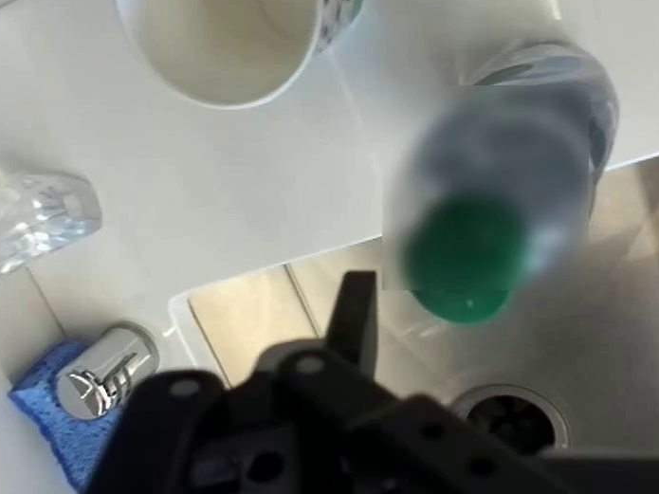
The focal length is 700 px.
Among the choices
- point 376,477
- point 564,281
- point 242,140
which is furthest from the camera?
point 564,281

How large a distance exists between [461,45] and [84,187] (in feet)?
0.864

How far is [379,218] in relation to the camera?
0.422m

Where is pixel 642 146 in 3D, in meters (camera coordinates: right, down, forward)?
(0.168, -0.054, 0.354)

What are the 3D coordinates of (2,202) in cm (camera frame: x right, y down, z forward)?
(-19.8, -2.8, 46.0)

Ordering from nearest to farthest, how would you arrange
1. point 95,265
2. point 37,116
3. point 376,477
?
point 376,477 → point 37,116 → point 95,265

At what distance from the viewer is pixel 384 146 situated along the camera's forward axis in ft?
1.321

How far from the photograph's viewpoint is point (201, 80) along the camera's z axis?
311 mm

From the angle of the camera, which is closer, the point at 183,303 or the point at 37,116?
the point at 37,116

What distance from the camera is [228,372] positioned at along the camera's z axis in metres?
0.554

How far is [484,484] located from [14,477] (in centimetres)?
46.3

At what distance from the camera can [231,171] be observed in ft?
1.452

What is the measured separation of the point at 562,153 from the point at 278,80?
142 mm

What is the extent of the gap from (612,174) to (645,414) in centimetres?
23.3

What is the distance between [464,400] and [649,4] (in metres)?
0.441

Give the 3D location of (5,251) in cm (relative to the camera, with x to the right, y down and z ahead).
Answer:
(-18.8, 0.2, 44.4)

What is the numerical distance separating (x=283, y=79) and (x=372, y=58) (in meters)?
0.108

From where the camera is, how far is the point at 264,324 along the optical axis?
0.649 m

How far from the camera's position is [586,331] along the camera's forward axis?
23.31 inches

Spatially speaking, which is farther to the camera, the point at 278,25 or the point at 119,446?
the point at 278,25

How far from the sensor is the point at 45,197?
469 millimetres

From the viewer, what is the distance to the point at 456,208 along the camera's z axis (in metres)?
0.176
